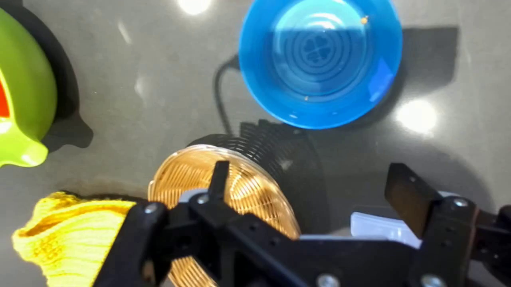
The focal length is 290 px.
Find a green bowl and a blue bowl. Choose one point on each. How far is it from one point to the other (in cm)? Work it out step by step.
Green bowl: at (28, 88), depth: about 30.0 cm
Blue bowl: at (315, 113), depth: about 26.3 cm
Difference across the image: about 28.9 cm
Depth difference = 30.0 - 26.3 = 3.7 cm
Total distance = sqrt(difference across the image^2 + depth difference^2) = sqrt(28.9^2 + 3.7^2) = 29.1 cm
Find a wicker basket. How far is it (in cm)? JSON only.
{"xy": [256, 179], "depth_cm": 30.9}
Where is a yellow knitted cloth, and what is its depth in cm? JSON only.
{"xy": [75, 235], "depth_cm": 38.5}
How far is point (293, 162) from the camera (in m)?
0.31
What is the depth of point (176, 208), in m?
0.12
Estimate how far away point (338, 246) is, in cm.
9.3
